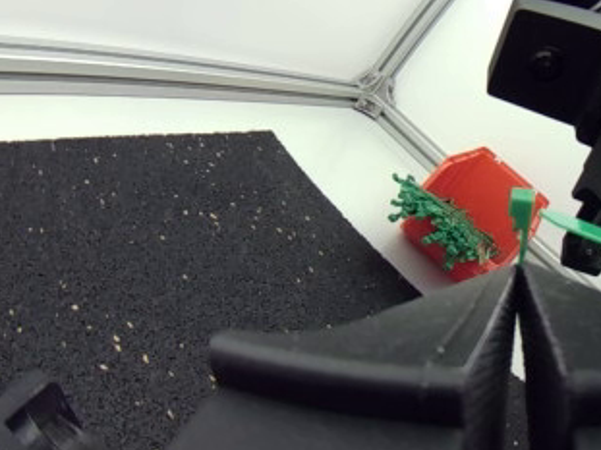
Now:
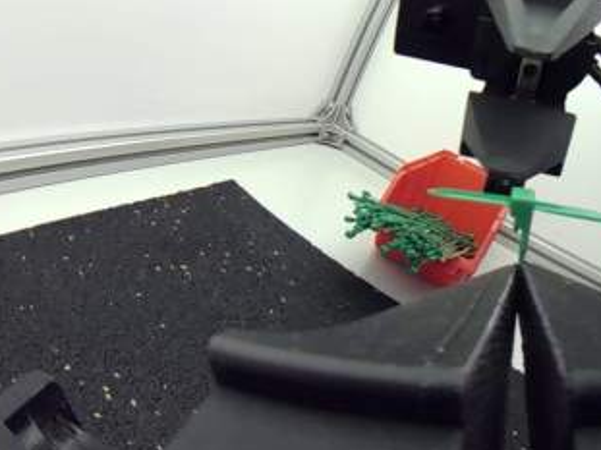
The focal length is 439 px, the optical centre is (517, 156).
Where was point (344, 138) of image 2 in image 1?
[382, 110]
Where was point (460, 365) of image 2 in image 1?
on the gripper
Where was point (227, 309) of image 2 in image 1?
[254, 270]
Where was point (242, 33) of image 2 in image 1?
out of view
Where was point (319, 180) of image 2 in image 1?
[353, 149]
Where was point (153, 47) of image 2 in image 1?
out of view
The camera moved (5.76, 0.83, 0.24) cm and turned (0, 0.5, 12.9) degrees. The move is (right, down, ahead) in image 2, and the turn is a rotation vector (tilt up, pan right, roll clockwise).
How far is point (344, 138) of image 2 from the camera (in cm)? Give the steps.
Match in image 1: (382, 110)
Lens distortion: too large to triangulate
Depth by eye ~ 84.3 cm
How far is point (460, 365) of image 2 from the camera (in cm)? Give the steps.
Match in image 1: it moves with the camera, so can't triangulate
Depth by eye ~ 4.3 cm
